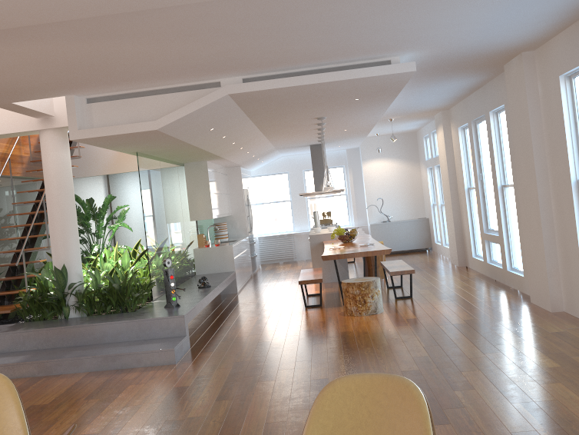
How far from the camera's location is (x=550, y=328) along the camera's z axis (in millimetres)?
6463

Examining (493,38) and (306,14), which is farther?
(493,38)

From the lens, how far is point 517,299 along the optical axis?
8.17m

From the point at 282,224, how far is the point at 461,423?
12536mm

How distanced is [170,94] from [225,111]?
815mm

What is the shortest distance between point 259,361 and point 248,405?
52.9 inches

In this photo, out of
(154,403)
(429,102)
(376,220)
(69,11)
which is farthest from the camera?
(376,220)

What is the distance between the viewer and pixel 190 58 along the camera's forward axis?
5.59m

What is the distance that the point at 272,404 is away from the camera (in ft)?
16.1

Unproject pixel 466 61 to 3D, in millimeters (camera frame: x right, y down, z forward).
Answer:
(1873, -1657, 7261)

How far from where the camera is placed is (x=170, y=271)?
7.78 meters

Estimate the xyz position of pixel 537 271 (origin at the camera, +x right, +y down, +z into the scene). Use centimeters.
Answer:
(267, 58, 751)

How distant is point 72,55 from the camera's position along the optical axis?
16.6 ft

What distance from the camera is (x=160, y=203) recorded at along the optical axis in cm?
951

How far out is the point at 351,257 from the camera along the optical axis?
8646 mm

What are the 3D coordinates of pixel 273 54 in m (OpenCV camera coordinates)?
(-0.14, -1.41, 5.85)

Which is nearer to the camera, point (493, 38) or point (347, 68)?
point (493, 38)

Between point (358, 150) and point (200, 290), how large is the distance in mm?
8111

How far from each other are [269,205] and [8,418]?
43.9 feet

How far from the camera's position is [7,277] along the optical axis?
8.75 m

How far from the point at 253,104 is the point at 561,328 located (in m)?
3.78

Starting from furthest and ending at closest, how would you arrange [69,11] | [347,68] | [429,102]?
[429,102] → [347,68] → [69,11]

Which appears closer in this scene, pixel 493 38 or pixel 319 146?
pixel 493 38
